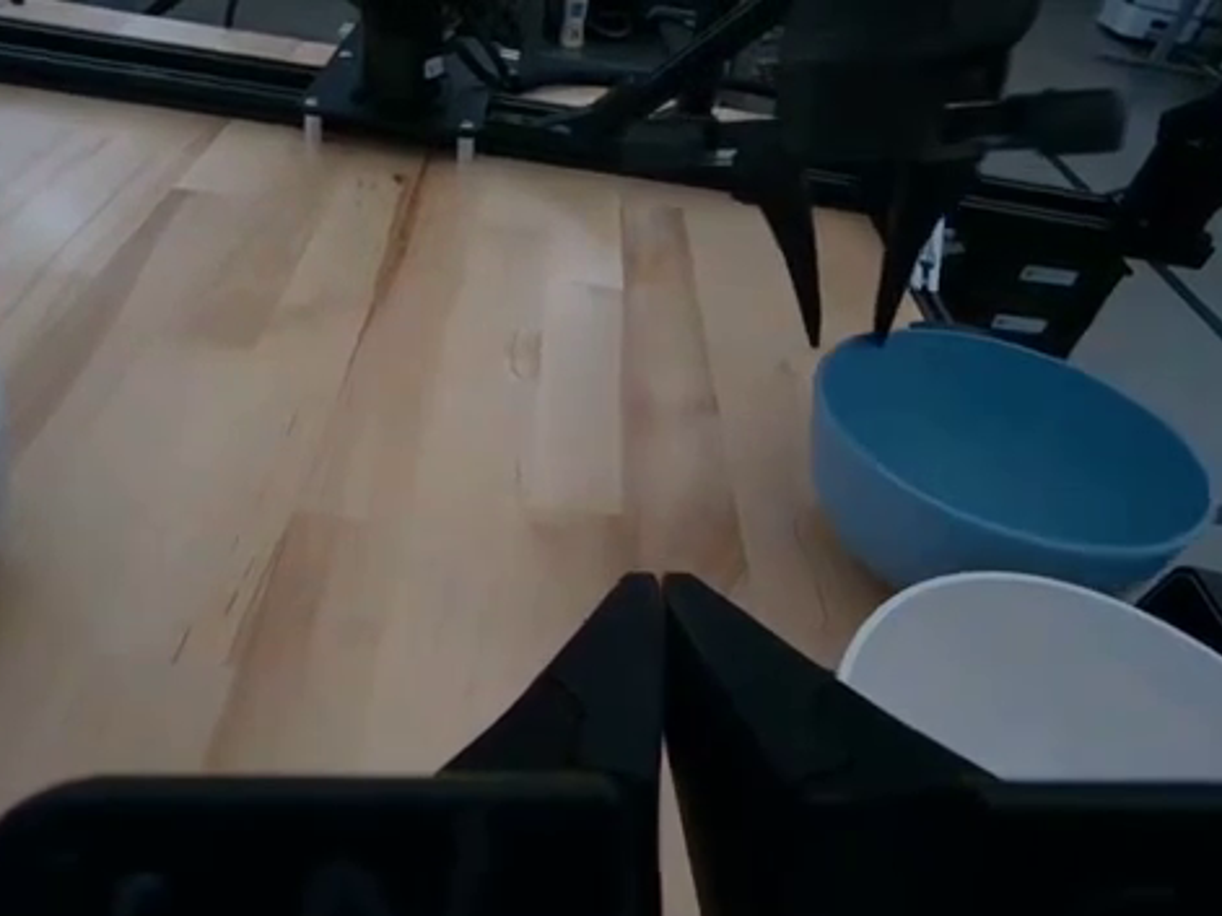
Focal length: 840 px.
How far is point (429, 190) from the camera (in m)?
0.564
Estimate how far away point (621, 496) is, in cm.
37.8
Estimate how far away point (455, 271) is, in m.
0.496
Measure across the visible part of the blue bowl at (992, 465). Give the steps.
Real size ~ 14.9 cm
Edges: (812, 454), (1203, 468)
Size in pixels = sqrt((1203 - 812)**2 + (468 - 454)**2) = 391 px
